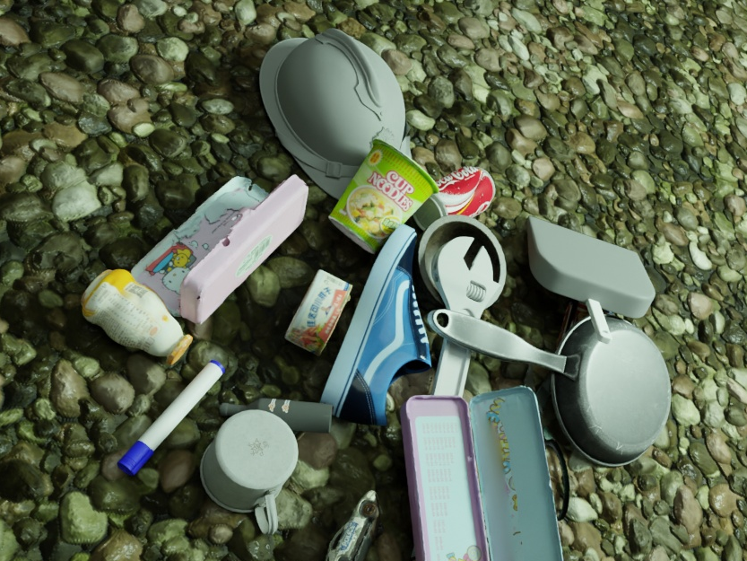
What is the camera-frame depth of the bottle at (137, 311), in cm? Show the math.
Opposite edges: (90, 283), (183, 355)
Real span across the view ~ 11.8 cm
Span in the image = sqrt((183 - 90)**2 + (355 - 283)**2) = 118 px
Focal length ~ 820 px
Depth = focal length * real span / span in the image = 820 * 11.8 / 118 = 82.0 cm
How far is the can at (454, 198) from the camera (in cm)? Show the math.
Opposite edges: (416, 223), (492, 177)
Real span across the view ~ 11.3 cm
Span in the image = sqrt((492 - 416)**2 + (223 - 177)**2) = 89 px
Depth = focal length * real span / span in the image = 820 * 11.3 / 89 = 104.1 cm
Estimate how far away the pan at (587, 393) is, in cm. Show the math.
Opposite edges: (442, 308), (629, 463)
Real span across the view ~ 28.6 cm
Span in the image = sqrt((629 - 442)**2 + (463 - 308)**2) = 243 px
Depth = focal length * real span / span in the image = 820 * 28.6 / 243 = 96.5 cm
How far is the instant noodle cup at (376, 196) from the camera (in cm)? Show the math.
Opposite edges: (412, 159), (352, 241)
Real span across the view ~ 11.9 cm
Span in the image = sqrt((412 - 352)**2 + (241 - 159)**2) = 102 px
Depth = focal length * real span / span in the image = 820 * 11.9 / 102 = 95.7 cm
